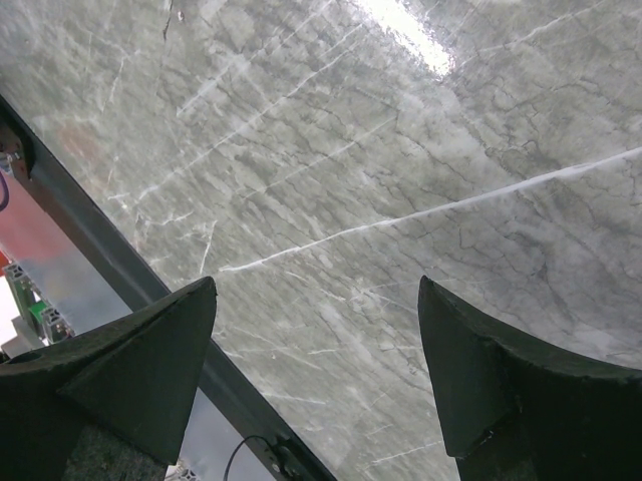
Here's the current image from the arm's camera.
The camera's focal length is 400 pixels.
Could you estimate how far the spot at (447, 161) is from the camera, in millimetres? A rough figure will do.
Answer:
about 156 millimeters
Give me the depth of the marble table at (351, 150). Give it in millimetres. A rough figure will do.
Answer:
about 181 millimeters
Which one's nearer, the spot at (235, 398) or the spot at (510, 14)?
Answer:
the spot at (510, 14)
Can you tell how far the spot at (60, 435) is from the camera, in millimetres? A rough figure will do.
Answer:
about 65 millimeters
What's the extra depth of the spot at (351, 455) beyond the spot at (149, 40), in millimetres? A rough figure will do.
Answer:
about 96 millimeters
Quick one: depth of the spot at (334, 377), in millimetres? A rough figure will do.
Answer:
about 282 millimeters
